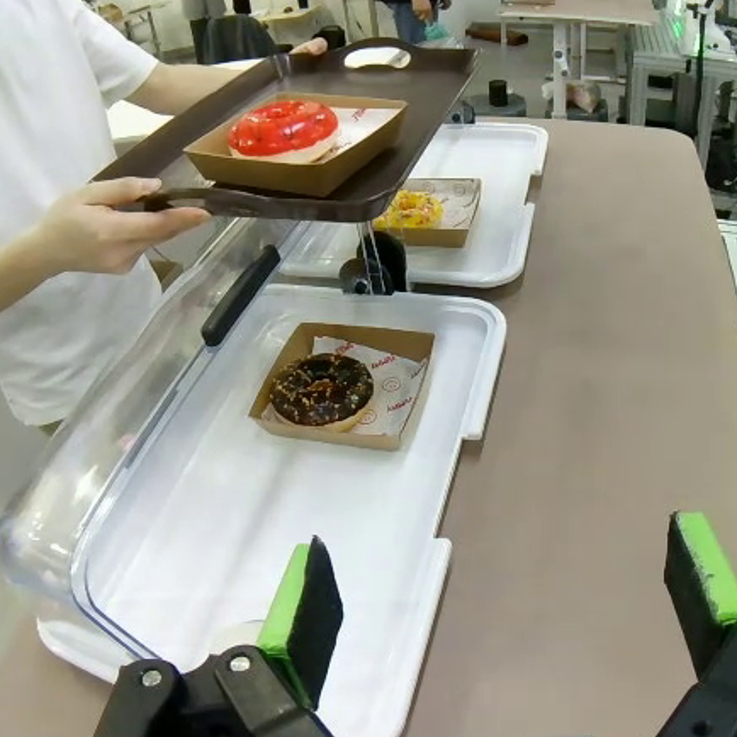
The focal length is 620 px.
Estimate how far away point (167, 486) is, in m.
0.50
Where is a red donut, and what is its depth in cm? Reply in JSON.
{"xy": [282, 131], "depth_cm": 46.5}
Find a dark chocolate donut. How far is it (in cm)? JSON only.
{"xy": [323, 388], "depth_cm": 54.2}
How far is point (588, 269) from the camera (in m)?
0.70
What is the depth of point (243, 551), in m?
0.45
